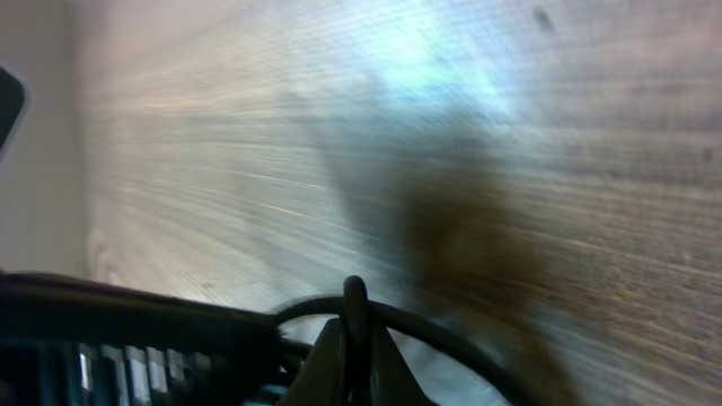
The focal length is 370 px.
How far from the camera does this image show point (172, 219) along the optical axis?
1.007ft

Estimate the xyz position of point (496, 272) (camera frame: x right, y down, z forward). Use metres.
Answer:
(0.040, 0.020, 0.106)

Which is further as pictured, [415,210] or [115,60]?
[115,60]

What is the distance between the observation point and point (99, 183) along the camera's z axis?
20.47 inches

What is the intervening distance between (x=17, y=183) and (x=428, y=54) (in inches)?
29.81

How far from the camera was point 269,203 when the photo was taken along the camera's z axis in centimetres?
19.2

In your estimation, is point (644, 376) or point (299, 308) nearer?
point (644, 376)

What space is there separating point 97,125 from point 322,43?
0.489 metres

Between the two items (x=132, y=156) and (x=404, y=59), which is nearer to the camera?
(x=404, y=59)

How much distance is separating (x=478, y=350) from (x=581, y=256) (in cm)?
4.3

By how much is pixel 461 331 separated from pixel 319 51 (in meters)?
0.121

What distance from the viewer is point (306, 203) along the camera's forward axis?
0.168 m

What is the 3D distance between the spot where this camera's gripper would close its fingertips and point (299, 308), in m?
0.086

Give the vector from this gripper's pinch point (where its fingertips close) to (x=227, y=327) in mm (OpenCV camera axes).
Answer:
(-34, -1, 2)

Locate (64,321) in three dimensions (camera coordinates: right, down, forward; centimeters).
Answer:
(-6.2, 2.5, 7.7)

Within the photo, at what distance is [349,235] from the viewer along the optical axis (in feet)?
0.491

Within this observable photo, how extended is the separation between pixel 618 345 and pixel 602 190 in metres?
0.037

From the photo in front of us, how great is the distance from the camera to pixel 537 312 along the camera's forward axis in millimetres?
98

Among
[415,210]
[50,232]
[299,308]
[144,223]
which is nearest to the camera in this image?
[415,210]

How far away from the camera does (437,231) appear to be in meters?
0.119

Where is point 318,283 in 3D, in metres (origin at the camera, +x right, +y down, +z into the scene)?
(-0.018, 0.037, 0.167)

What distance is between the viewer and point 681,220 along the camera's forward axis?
0.247ft

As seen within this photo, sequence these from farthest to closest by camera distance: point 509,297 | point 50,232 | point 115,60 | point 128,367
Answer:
point 50,232
point 115,60
point 509,297
point 128,367

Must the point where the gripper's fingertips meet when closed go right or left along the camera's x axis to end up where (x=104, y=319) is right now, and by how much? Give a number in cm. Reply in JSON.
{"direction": "left", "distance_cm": 5.6}

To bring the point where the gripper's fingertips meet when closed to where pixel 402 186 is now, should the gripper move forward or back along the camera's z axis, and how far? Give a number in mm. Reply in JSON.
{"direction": "forward", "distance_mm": 33}

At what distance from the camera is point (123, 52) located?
0.372m

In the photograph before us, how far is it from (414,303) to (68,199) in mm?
745
